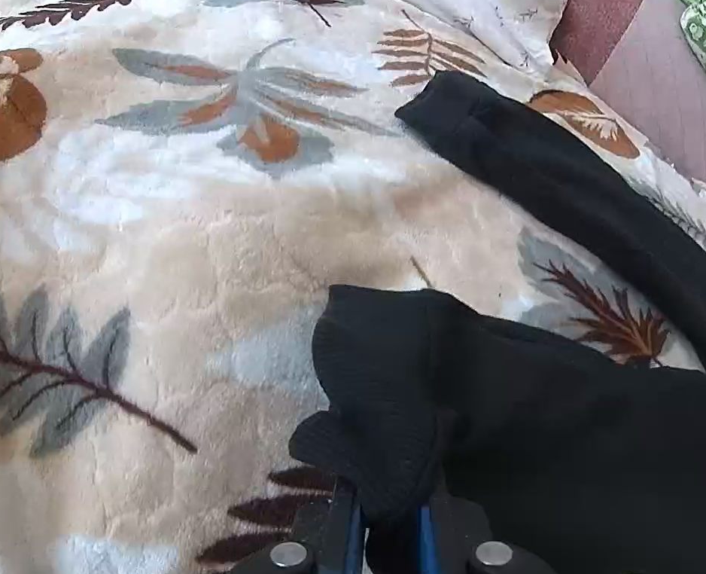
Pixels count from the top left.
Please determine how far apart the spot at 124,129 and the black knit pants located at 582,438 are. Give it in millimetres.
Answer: Around 248 millimetres.
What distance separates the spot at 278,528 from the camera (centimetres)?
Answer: About 13.3 centimetres from the camera.
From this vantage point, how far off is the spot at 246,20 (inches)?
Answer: Its depth is about 11.5 inches.
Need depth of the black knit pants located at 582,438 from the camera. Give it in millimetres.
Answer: Looks like 155 millimetres.
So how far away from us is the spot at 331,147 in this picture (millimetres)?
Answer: I'd say 232 millimetres.
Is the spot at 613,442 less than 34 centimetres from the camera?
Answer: yes
